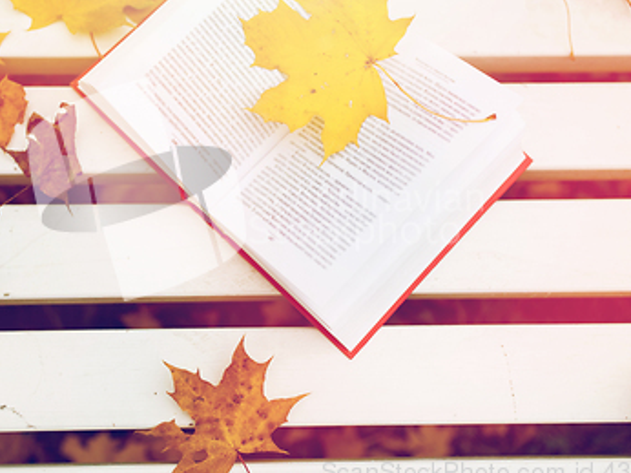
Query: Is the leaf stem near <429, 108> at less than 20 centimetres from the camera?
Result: no
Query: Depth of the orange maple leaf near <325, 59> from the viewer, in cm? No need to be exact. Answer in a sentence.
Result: The estimated depth of the orange maple leaf near <325, 59> from the camera is 45 centimetres.
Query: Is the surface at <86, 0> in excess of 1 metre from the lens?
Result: no
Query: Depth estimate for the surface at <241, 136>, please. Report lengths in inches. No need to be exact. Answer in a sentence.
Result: Relative to the camera, the surface at <241, 136> sits at a depth of 19 inches.
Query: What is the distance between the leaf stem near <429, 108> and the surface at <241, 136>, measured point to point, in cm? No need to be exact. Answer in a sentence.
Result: The distance of the leaf stem near <429, 108> from the surface at <241, 136> is about 15 centimetres.
